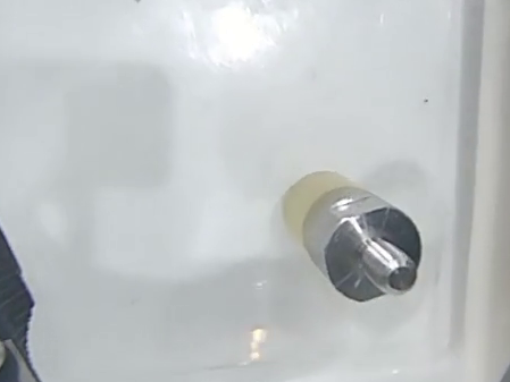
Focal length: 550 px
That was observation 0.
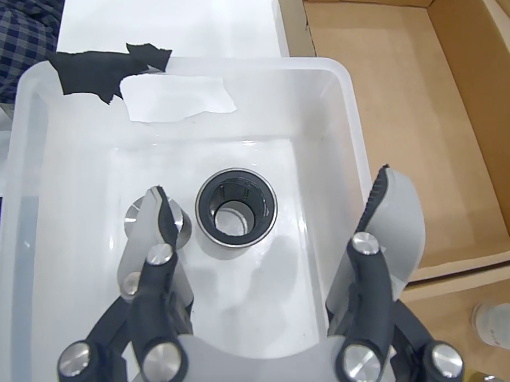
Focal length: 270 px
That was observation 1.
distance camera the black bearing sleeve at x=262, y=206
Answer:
17.4cm.
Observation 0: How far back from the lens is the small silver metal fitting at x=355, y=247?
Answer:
12.8cm.
